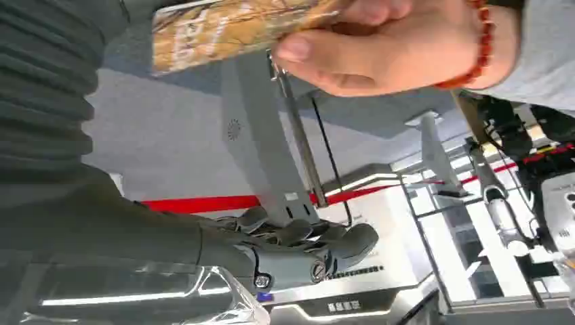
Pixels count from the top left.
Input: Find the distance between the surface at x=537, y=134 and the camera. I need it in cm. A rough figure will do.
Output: 153 cm
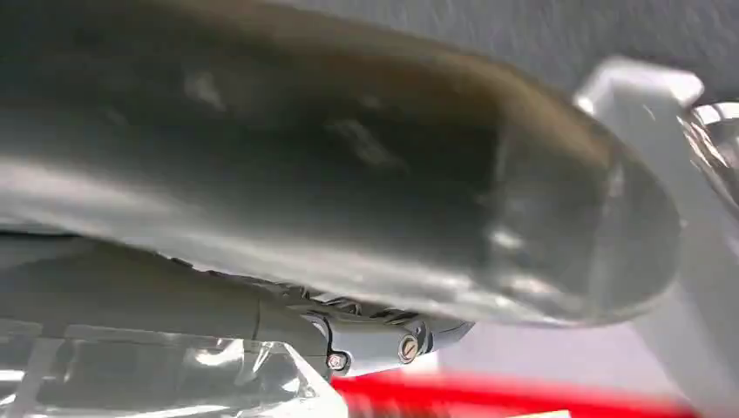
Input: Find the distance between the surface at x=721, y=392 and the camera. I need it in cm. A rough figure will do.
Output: 63 cm
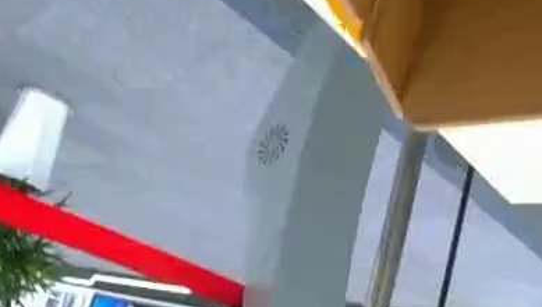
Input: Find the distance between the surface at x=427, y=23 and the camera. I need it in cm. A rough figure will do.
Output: 20 cm
